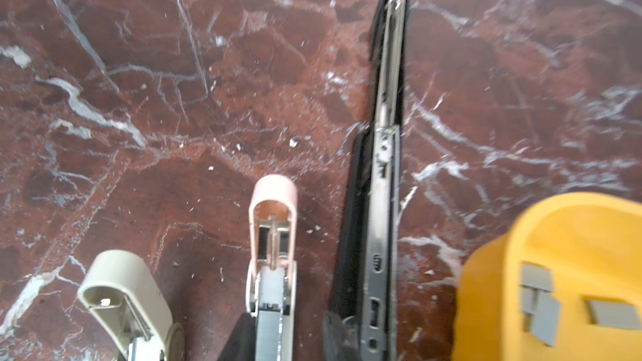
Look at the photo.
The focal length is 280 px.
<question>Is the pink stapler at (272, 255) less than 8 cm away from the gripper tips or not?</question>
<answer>yes</answer>
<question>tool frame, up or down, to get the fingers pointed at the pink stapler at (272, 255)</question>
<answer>Move down.</answer>
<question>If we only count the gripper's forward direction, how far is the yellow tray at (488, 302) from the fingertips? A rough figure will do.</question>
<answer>3 cm along the approach axis.</answer>
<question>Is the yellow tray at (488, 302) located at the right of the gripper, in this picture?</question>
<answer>yes</answer>
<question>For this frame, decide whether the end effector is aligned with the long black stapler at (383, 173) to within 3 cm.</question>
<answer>no</answer>
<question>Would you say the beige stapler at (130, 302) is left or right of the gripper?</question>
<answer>It's left for the beige stapler at (130, 302).</answer>
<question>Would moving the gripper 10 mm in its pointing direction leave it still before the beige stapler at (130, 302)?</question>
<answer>yes</answer>
